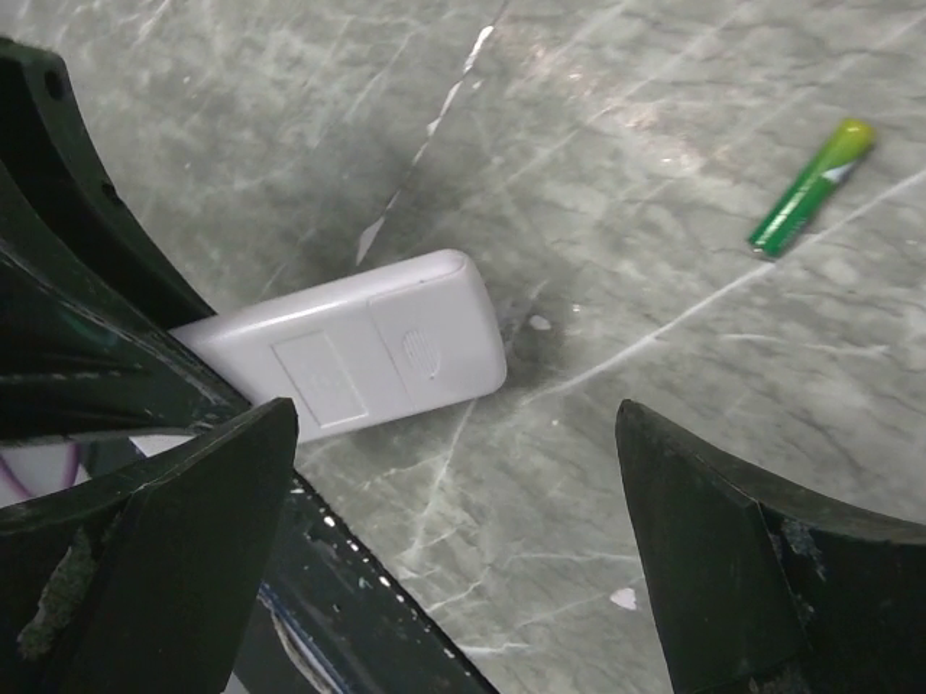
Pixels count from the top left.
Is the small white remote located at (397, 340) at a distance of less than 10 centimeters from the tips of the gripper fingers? Yes
